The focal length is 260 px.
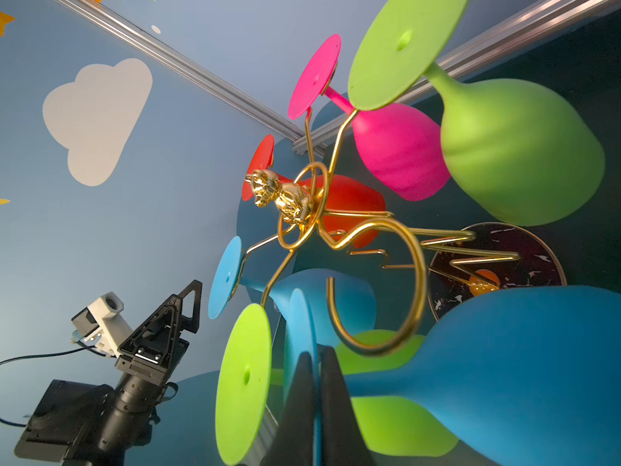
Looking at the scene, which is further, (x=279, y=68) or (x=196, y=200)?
(x=196, y=200)

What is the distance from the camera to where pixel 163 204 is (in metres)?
0.677

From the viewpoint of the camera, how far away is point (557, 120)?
0.496ft

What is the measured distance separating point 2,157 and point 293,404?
2.605 feet

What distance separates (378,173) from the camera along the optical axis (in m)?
0.284

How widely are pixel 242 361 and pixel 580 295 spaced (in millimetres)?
179

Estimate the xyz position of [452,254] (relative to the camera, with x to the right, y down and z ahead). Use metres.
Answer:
(0.201, 0.027, 0.374)

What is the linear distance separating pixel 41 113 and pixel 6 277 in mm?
327

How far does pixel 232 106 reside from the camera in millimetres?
745

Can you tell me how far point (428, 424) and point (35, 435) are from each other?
42.7 cm

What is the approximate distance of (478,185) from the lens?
179mm

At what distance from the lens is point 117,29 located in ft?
1.936

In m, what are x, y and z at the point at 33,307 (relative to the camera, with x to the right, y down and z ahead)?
(-0.584, 0.146, 0.564)

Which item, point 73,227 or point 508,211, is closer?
point 508,211

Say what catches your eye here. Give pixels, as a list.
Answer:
- gold wire wine glass rack [290,202]
- blue wine glass [540,363]
- open gold ring [420,283]

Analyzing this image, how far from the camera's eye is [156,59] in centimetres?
64.8

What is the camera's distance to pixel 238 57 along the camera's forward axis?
1.938 feet

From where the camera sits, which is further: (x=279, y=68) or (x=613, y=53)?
(x=279, y=68)
